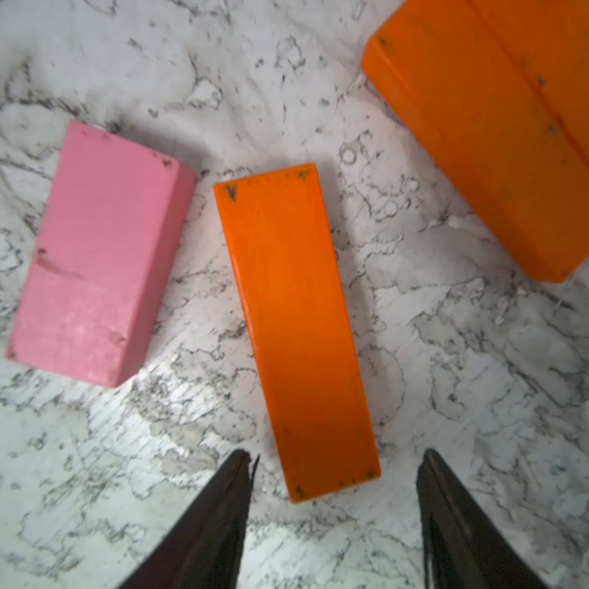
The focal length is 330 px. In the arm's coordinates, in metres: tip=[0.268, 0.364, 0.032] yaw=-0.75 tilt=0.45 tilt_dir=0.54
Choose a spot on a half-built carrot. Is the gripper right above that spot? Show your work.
Half-built carrot: pixel (524, 137)
Where the gripper would land: (339, 467)
Gap right in the image ≈ 0.053 m
Gap up in the image ≈ 0.093 m
Image right, in the arm's axes = (cos(yaw), sin(yaw)) = (cos(-0.75), sin(-0.75)) = (0.732, -0.682)
Image up, in the arm's axes = (-sin(yaw), cos(yaw)) = (0.682, 0.732)
Move = gap right * image right + gap up * image up = 0.053 * (0.732, -0.682) + 0.093 * (0.682, 0.732) = (0.102, 0.032) m
New position = tip + move = (0.268, 0.364) + (0.102, 0.032) = (0.370, 0.396) m
Distance to move = sqrt(0.102^2 + 0.032^2) = 0.107 m
Lined up (within 0.02 m)? 0.107 >= 0.02, so no
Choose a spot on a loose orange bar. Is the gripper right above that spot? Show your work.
Loose orange bar: pixel (295, 326)
Where the gripper would land: (339, 467)
Gap right in the image ≈ -0.013 m
Gap up in the image ≈ 0.041 m
Image right, in the arm's axes = (cos(yaw), sin(yaw)) = (cos(-0.75), sin(-0.75)) = (0.732, -0.682)
Image up, in the arm's axes = (-sin(yaw), cos(yaw)) = (0.682, 0.732)
Move = gap right * image right + gap up * image up = -0.013 * (0.732, -0.682) + 0.041 * (0.682, 0.732) = (0.018, 0.039) m
New position = tip + move = (0.268, 0.364) + (0.018, 0.039) = (0.286, 0.403) m
Distance to move = sqrt(0.018^2 + 0.039^2) = 0.043 m
Lined up (within 0.02 m)? 0.043 >= 0.02, so no
